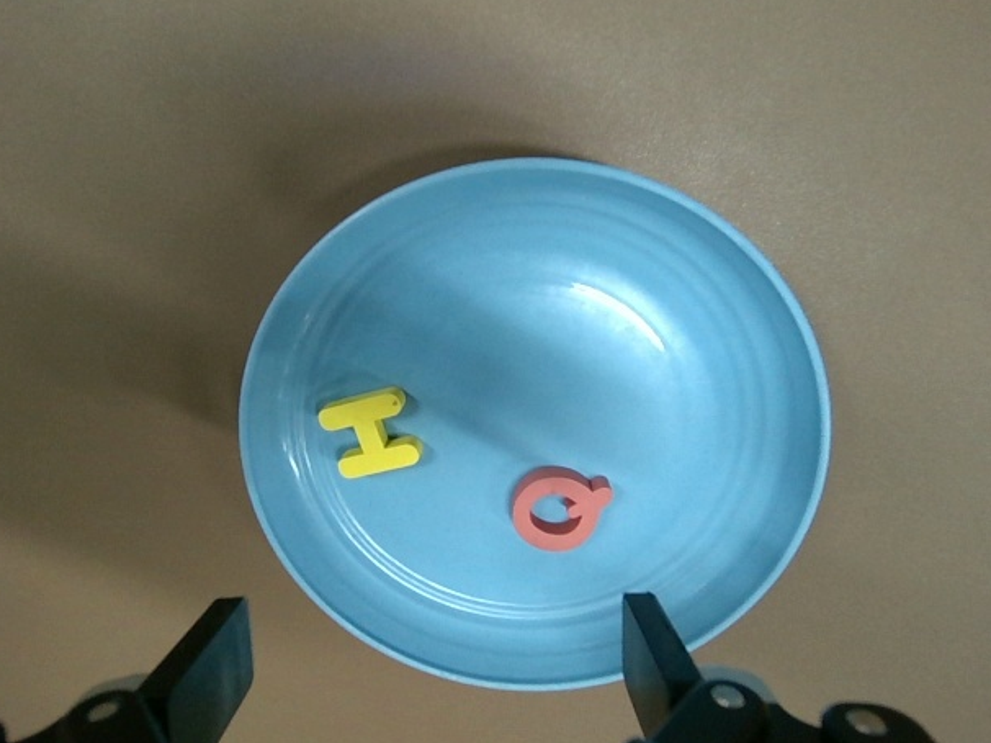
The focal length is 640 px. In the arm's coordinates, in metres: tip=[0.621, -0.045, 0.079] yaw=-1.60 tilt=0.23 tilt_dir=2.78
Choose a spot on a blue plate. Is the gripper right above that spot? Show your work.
Blue plate: at (687, 305)
Spot straight below the gripper: (464, 463)
Offset right in the picture ≈ 0.075 m
Offset up in the picture ≈ 0.061 m
Picture right, in the arm's axes = (cos(yaw), sin(yaw)) = (cos(-1.60), sin(-1.60)) = (-0.029, -1.000)
Picture up, in the arm's axes = (-sin(yaw), cos(yaw)) = (1.000, -0.029)
Move = offset right · picture right + offset up · picture up = 0.075 · (-0.029, -1.000) + 0.061 · (1.000, -0.029) = (0.059, -0.077) m
Target = tip + move = (0.621, -0.045) + (0.059, -0.077) = (0.680, -0.122) m
Distance to move = √(0.059² + (-0.077)²) = 0.097 m
Lined up (within 0.02 m)? 0.097 ≥ 0.02, so no
